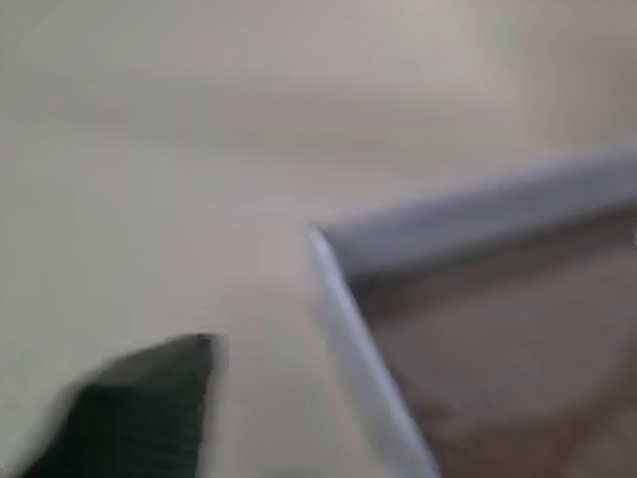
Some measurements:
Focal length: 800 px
[request] How much distance separates the camera from pixel x=91, y=448?
[reply] Somewhere near 71 mm.
[request] How far into the scene is pixel x=533, y=189, counting from the camera?
[reply] Close to 152 mm.
[request] Can you tell how far pixel x=479, y=400 is from the camera?
[reply] 130 mm or so.
[request] Distance of pixel x=479, y=400 relative to pixel x=195, y=374?
[reply] ~57 mm
[request] How far from the camera would you say pixel x=195, y=374 is?
[reply] 92 mm or so.
